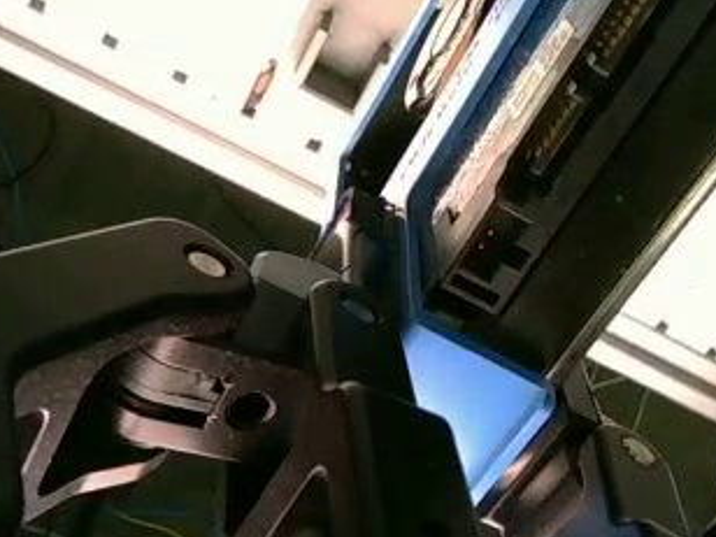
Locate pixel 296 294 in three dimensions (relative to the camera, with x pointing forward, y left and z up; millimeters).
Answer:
(122, 8, -4)

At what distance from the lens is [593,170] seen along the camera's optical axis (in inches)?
4.96

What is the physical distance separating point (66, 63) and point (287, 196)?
136 millimetres

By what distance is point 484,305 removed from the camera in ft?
0.443

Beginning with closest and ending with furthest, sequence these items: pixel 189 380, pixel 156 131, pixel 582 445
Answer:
pixel 189 380 → pixel 582 445 → pixel 156 131

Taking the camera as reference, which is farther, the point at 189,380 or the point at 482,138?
the point at 482,138

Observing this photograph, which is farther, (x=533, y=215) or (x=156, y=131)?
(x=156, y=131)

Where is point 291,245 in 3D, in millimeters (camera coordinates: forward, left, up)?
(1450, 103, 34)

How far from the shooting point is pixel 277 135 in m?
0.517

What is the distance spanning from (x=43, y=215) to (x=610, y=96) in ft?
4.625

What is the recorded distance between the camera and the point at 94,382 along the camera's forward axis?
10.5 cm

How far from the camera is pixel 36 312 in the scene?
0.292 feet

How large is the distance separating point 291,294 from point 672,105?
5.5 cm

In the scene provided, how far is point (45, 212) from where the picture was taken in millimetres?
1431

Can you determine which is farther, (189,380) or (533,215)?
(533,215)

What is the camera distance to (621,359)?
1.876 ft

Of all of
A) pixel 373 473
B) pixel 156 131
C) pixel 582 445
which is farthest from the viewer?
pixel 156 131

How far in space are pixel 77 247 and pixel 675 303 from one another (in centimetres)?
50.6

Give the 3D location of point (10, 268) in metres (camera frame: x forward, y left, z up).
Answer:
(0.093, 0.035, 0.000)

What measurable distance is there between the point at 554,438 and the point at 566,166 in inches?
1.55

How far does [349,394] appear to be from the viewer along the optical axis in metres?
0.096

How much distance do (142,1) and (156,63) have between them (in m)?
0.032

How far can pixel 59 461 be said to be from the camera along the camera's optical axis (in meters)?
0.101
